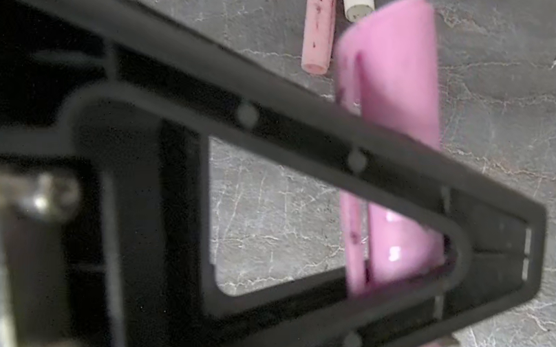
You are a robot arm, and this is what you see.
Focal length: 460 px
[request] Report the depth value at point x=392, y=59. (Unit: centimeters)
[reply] Approx. 7.5 centimeters.
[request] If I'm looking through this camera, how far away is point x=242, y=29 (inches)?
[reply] Approx. 11.6 inches.
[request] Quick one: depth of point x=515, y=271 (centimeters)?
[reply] Approx. 6.7 centimeters.
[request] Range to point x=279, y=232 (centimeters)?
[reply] Approx. 25.2 centimeters.
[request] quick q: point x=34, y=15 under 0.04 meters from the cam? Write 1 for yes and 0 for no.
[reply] 0
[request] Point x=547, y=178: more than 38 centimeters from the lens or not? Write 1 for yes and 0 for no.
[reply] 0
